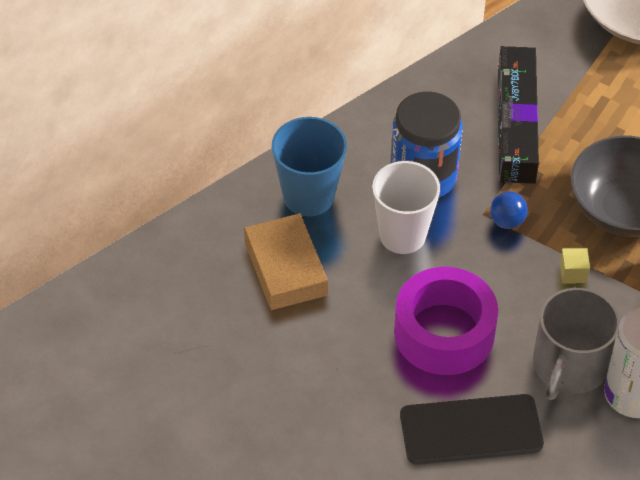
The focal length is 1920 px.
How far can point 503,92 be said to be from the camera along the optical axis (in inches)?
89.83

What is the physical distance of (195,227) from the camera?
7.236ft

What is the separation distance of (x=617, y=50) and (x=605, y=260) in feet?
1.07

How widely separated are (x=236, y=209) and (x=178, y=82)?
1.613 ft

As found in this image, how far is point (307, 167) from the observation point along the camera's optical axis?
2.24 meters

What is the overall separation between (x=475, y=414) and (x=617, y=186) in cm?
36.4

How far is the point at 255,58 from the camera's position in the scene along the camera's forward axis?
108.29 inches

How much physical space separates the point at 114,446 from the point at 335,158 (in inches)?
16.82

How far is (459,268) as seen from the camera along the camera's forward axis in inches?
83.27

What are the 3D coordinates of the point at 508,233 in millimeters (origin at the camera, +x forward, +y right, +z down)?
(2206, 216, -7)

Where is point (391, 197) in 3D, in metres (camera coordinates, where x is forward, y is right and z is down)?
(2.185, 0.081, -0.048)

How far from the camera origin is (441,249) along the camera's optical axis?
219.1 cm

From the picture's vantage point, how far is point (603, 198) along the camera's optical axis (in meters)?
2.23

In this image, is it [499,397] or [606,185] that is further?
[606,185]

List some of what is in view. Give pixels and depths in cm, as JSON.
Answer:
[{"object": "phone", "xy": [471, 429], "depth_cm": 203.7}, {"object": "box", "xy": [518, 115], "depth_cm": 226.0}]

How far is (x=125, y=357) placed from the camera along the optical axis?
209.7cm

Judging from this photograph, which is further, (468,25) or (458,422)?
(468,25)

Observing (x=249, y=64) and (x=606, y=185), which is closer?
(x=606, y=185)
